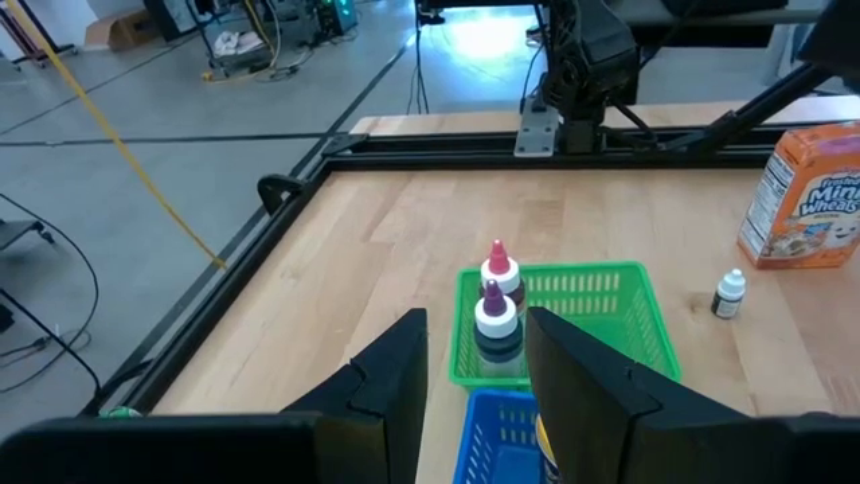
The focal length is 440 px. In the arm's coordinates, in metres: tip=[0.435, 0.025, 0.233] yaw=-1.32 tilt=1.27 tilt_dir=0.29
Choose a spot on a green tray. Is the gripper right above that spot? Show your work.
Green tray: pixel (632, 323)
Where the gripper would land: below the picture
Error right in the picture: about 0.121 m
Error up in the picture: about 0.163 m
Picture right, in the arm's axes = (cos(yaw), sin(yaw)) = (cos(-1.32), sin(-1.32)) = (0.248, -0.969)
Picture up, in the arm's axes = (-sin(yaw), cos(yaw)) = (0.969, 0.248)
Move = error right * picture right + error up * picture up = 0.121 * (0.248, -0.969) + 0.163 * (0.969, 0.248) = (0.188, -0.077) m
New position = tip + move = (0.435, 0.025) + (0.188, -0.077) = (0.623, -0.052) m
Distance to move = sqrt(0.188^2 + (-0.077)^2) = 0.203 m
Lined up (within 0.02 m)? 0.203 >= 0.02, so no
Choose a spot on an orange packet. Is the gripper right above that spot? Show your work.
Orange packet: pixel (806, 188)
Where the gripper would land: below the picture
Error right in the picture: about 0.264 m
Error up in the picture: about 0.217 m
Picture right, in the arm's axes = (cos(yaw), sin(yaw)) = (cos(-1.32), sin(-1.32)) = (0.248, -0.969)
Picture up, in the arm's axes = (-sin(yaw), cos(yaw)) = (0.969, 0.248)
Move = error right * picture right + error up * picture up = 0.264 * (0.248, -0.969) + 0.217 * (0.969, 0.248) = (0.276, -0.202) m
New position = tip + move = (0.435, 0.025) + (0.276, -0.202) = (0.711, -0.177) m
Distance to move = sqrt(0.276^2 + (-0.202)^2) = 0.342 m
Lined up (within 0.02 m)? 0.342 >= 0.02, so no
